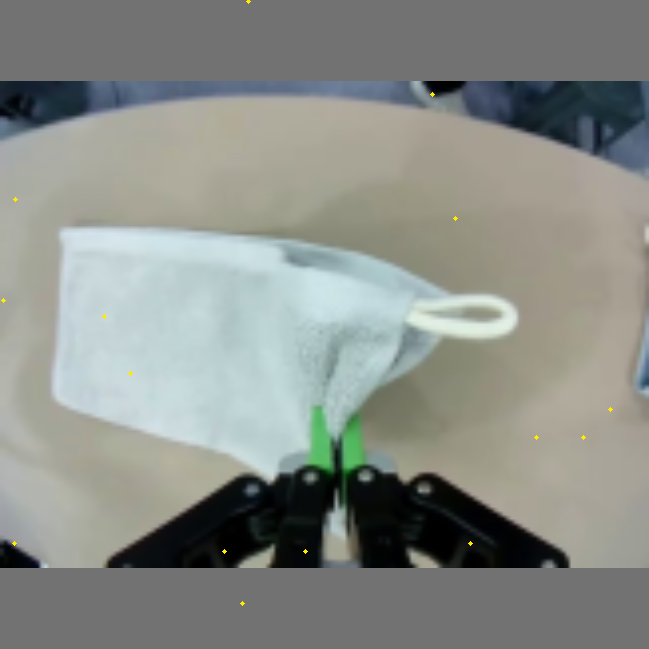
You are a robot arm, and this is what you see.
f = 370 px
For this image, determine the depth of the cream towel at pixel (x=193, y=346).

28 cm

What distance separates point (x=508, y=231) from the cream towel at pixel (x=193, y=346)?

26 cm

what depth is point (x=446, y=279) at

26 cm

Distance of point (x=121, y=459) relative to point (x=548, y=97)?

120 cm

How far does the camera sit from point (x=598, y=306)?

25 cm

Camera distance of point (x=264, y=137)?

25 cm

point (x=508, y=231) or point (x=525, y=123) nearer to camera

point (x=508, y=231)

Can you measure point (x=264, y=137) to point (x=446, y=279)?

17 cm

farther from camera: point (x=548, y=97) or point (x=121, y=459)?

point (x=548, y=97)

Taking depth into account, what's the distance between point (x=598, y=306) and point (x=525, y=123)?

97 cm

